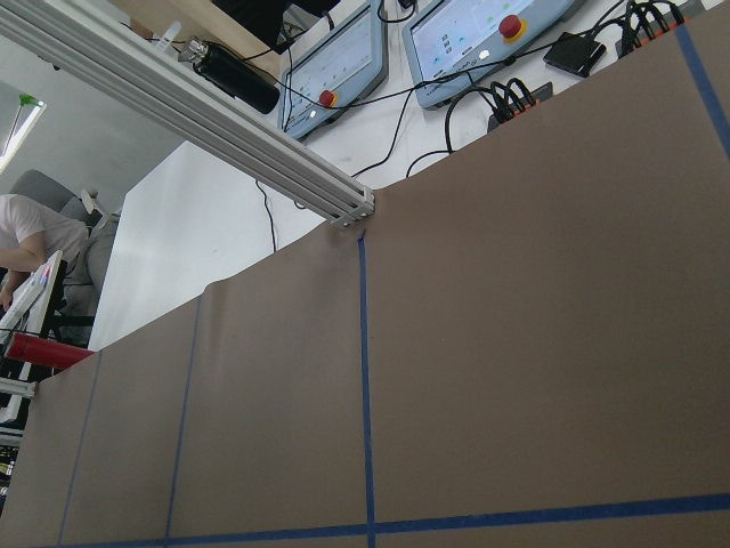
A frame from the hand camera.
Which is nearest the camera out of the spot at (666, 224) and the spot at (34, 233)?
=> spot at (666, 224)
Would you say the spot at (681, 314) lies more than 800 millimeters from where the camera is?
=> no
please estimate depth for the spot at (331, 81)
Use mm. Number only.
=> 1040
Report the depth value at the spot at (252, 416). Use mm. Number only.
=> 721
